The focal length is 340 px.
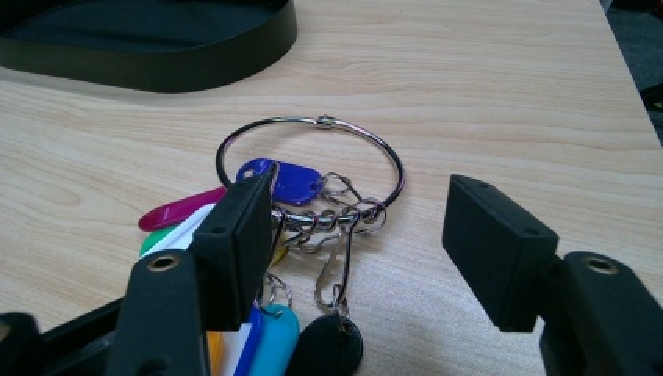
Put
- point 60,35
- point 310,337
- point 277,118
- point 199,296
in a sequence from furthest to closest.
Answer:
point 60,35 > point 277,118 > point 310,337 > point 199,296

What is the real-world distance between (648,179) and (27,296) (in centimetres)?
27.8

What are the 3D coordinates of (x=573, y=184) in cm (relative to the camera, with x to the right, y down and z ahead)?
(11.4, -0.2, 15.8)

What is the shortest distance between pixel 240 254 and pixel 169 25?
31.1cm

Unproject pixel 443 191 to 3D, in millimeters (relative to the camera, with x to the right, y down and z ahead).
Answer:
(53, 2, 160)

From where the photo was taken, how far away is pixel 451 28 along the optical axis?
0.265 metres

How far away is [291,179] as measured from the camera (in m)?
0.162

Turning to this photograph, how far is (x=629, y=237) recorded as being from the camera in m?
0.138

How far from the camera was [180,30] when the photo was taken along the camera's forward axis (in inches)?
11.72

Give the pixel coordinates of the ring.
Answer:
(390, 152)

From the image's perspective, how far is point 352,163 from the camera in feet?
0.581

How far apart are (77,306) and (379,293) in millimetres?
121

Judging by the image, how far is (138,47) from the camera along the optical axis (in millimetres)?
283

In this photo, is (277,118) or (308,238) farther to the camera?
(277,118)

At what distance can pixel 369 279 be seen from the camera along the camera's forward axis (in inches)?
5.28

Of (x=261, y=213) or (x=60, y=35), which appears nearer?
(x=261, y=213)

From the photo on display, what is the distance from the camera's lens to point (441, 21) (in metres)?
0.275

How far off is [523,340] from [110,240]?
0.573 feet
